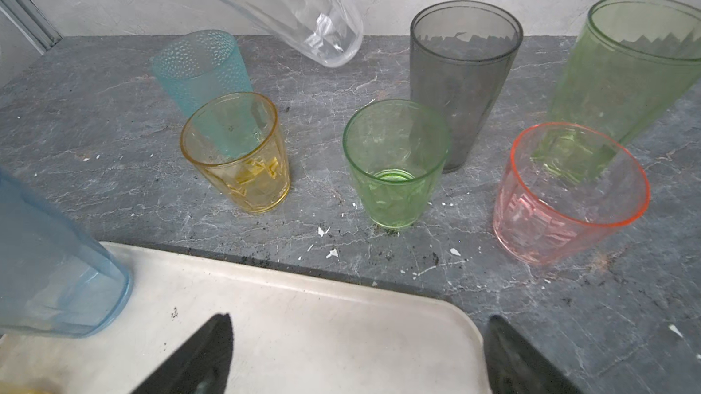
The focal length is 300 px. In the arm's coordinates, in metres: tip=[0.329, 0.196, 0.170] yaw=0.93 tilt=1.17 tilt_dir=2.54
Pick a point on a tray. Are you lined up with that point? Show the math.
Tray: at (345, 352)
Spot straight below the gripper: (372, 382)
Error right in the image ≈ -0.020 m
Error up in the image ≈ 0.019 m
Image right, in the arm's axes = (cos(yaw), sin(yaw)) = (cos(0.93), sin(0.93)) = (0.598, 0.802)
Image up, in the arm's axes = (-sin(yaw), cos(yaw)) = (-0.802, 0.598)
Move = error right × image right + error up × image up = -0.020 × (0.598, 0.802) + 0.019 × (-0.802, 0.598) = (-0.027, -0.005) m
New position = tip + move = (0.329, 0.196) + (-0.027, -0.005) = (0.302, 0.191) m
Length of the move = √((-0.027)² + (-0.005)²) = 0.027 m
Lined up (within 0.02 m)? 0.027 ≥ 0.02, so no
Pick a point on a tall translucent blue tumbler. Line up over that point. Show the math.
Tall translucent blue tumbler: at (37, 280)
Spot straight below the gripper: (372, 382)
Error right in the image ≈ -0.210 m
Error up in the image ≈ 0.046 m
Image right, in the arm's axes = (cos(yaw), sin(yaw)) = (cos(0.93), sin(0.93)) = (0.598, 0.802)
Image up, in the arm's axes = (-sin(yaw), cos(yaw)) = (-0.802, 0.598)
Move = error right × image right + error up × image up = -0.210 × (0.598, 0.802) + 0.046 × (-0.802, 0.598) = (-0.162, -0.141) m
New position = tip + move = (0.329, 0.196) + (-0.162, -0.141) = (0.167, 0.055) m
Length of the move = √((-0.162)² + (-0.141)²) = 0.215 m
Lined up to begin with (within 0.02 m)? 0.215 ≥ 0.02, so no
